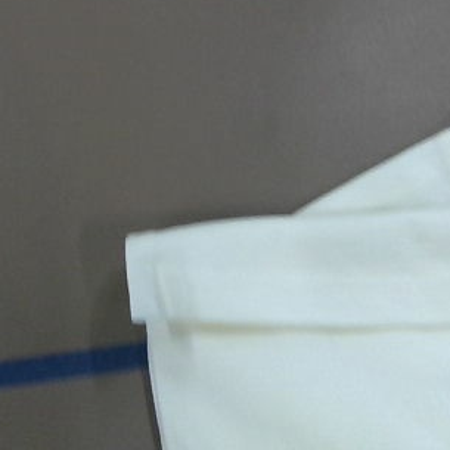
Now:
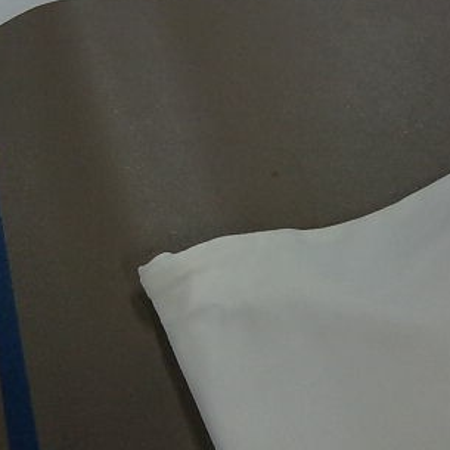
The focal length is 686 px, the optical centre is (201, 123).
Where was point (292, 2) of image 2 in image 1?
out of view
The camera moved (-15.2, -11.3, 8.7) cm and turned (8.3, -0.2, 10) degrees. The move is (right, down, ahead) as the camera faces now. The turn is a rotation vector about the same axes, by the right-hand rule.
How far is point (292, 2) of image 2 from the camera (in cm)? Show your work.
Same point in image 1: out of view, so can't triangulate
Depth by eye ≈ 34.3 cm
